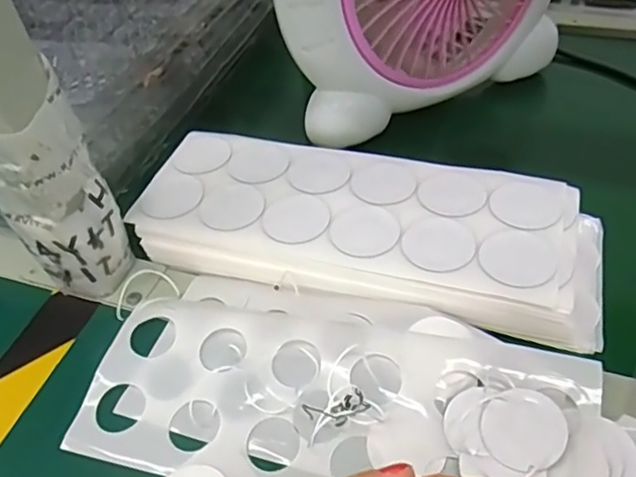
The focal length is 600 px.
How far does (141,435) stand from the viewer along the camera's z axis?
330 millimetres

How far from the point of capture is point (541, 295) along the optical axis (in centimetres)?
32.9

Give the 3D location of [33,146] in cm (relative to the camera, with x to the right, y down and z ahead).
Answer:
(-14.7, -4.8, 30.8)

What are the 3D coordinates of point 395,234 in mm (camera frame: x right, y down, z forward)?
(48, -2, 371)

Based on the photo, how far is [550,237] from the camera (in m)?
0.358

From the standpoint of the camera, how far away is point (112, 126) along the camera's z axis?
453 mm

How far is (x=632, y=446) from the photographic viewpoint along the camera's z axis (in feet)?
0.962

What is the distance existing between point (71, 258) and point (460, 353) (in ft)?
0.794

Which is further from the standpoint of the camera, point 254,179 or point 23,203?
point 254,179

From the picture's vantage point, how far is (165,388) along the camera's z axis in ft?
1.137

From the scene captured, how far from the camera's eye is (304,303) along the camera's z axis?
1.221ft

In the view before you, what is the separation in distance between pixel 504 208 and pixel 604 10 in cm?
37.4

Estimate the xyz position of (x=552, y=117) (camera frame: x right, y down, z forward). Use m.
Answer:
(0.215, -0.111, 0.545)

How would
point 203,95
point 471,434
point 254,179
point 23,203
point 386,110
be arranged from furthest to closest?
point 203,95, point 386,110, point 254,179, point 23,203, point 471,434

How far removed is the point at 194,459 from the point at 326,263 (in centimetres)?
13.3

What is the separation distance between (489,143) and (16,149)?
383mm

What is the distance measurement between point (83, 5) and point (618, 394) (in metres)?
0.549

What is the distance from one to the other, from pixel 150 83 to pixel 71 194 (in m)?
0.184

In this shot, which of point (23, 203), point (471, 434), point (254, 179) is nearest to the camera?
point (471, 434)

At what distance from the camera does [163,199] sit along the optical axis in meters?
0.409

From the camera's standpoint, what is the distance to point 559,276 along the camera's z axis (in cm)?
33.6

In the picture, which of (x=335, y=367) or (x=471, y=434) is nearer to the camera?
(x=471, y=434)

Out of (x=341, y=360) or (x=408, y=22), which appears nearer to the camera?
(x=341, y=360)
